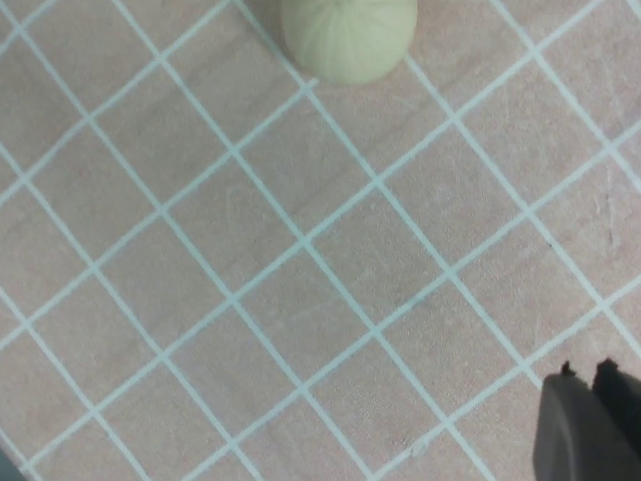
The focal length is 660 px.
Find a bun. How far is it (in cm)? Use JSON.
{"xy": [348, 31], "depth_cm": 23.9}
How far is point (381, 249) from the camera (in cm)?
27.8
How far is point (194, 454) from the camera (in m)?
0.291
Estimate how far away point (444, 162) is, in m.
0.273
